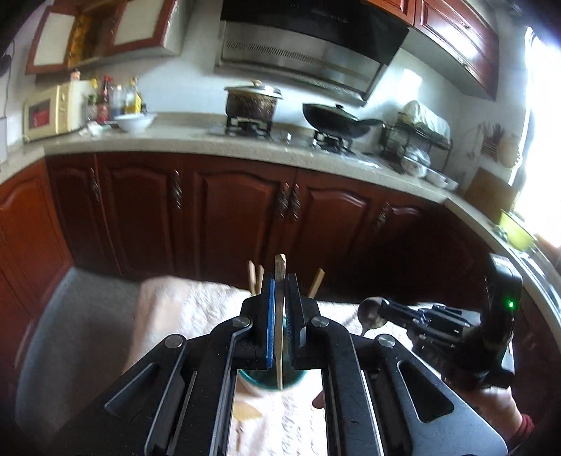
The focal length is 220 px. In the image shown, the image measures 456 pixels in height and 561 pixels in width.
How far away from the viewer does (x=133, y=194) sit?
0.699m

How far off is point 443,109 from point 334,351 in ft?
5.855

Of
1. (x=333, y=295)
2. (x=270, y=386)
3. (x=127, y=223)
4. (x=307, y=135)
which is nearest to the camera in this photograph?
(x=270, y=386)

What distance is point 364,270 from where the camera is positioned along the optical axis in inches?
41.06

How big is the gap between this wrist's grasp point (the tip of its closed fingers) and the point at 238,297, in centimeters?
33.1

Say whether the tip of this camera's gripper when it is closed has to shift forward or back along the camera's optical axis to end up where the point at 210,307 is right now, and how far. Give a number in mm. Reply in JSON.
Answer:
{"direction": "forward", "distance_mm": 278}

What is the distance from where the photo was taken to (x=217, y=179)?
28.21 inches

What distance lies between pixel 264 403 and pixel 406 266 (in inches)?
43.36

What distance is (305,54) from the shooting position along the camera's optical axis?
32.74 inches

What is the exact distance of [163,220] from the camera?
0.780 metres

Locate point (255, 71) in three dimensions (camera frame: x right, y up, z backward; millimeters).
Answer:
(-121, 852, -938)

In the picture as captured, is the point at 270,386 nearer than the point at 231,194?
Yes

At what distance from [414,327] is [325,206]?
0.676m

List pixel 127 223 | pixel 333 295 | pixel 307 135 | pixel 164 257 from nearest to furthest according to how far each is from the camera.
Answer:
1. pixel 127 223
2. pixel 164 257
3. pixel 307 135
4. pixel 333 295

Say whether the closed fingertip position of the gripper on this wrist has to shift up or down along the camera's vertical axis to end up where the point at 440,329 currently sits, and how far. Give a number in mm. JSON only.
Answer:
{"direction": "down", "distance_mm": 75}

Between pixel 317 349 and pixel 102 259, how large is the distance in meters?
1.225

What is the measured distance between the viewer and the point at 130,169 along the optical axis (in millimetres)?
644

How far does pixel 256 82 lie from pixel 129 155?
57.0cm

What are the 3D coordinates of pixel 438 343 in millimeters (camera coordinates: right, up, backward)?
(145, -103, -134)

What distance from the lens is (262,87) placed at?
71.6 centimetres

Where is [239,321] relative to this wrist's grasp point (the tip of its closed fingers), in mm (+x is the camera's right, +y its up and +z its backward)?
(-15, -2, 51)

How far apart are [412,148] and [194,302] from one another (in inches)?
52.39

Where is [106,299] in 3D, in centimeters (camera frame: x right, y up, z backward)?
(-91.7, -37.7, -84.3)

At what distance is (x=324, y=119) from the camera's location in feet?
2.632

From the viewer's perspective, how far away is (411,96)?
1012mm

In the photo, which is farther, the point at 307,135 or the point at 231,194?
the point at 307,135
